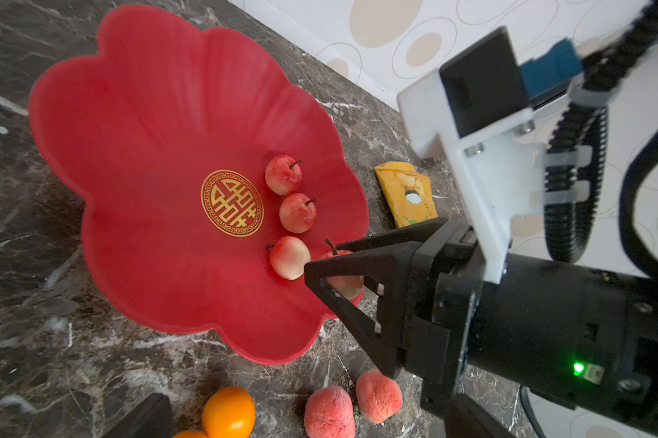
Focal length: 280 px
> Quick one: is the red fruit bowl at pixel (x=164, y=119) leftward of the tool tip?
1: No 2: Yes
2
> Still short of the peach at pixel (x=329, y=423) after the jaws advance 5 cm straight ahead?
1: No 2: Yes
2
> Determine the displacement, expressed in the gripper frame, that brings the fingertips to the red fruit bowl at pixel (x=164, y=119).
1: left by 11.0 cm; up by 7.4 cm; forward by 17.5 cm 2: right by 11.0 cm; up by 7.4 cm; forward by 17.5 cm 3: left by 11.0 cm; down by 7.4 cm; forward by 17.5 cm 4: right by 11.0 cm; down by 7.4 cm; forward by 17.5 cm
1
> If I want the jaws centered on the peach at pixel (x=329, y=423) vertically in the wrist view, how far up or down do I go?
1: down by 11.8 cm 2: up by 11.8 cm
1
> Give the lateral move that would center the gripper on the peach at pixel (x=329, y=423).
right by 1.7 cm
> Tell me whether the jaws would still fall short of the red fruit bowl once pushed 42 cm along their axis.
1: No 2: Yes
1
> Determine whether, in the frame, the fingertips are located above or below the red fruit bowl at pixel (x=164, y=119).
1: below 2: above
1
